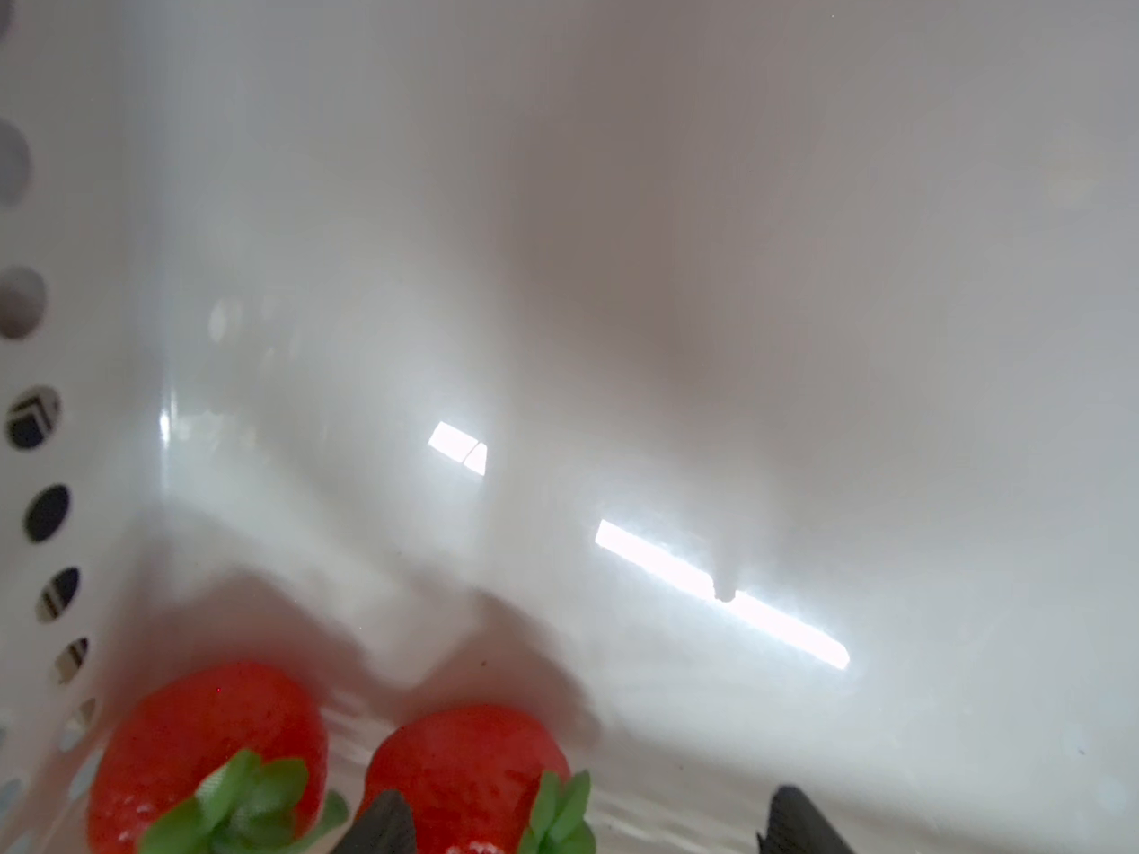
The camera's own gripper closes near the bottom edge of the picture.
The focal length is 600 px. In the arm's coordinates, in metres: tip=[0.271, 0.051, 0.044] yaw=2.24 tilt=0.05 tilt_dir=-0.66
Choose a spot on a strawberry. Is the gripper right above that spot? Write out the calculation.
Strawberry: pixel (476, 764)
Where the gripper would land: (602, 673)
Offset right in the picture ~ -0.022 m
Offset up in the picture ~ -0.005 m
Picture right, in the arm's axes = (cos(yaw), sin(yaw)) = (cos(2.24), sin(2.24)) = (-0.620, 0.784)
Picture up, in the arm's axes = (-sin(yaw), cos(yaw)) = (-0.784, -0.620)
Move = offset right * picture right + offset up * picture up = -0.022 * (-0.620, 0.784) + (-0.005) * (-0.784, -0.620) = (0.018, -0.014) m
Target = tip + move = (0.271, 0.051) + (0.018, -0.014) = (0.289, 0.037) m
Length of the move = sqrt(0.018**2 + (-0.014)**2) = 0.023 m
Lined up (within 0.02 m)? 0.023 >= 0.02, so no
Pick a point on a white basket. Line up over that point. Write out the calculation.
White basket: pixel (943, 281)
Where the gripper would land: (602, 673)
Offset right in the picture ~ 0.048 m
Offset up in the picture ~ 0.073 m
Picture right, in the arm's axes = (cos(yaw), sin(yaw)) = (cos(2.24), sin(2.24)) = (-0.620, 0.784)
Picture up, in the arm's axes = (-sin(yaw), cos(yaw)) = (-0.784, -0.620)
Move = offset right * picture right + offset up * picture up = 0.048 * (-0.620, 0.784) + 0.073 * (-0.784, -0.620) = (-0.087, -0.008) m
Target = tip + move = (0.271, 0.051) + (-0.087, -0.008) = (0.184, 0.043) m
Length of the move = sqrt((-0.087)**2 + (-0.008)**2) = 0.087 m
Lined up to begin with (within 0.02 m)? 0.087 >= 0.02, so no
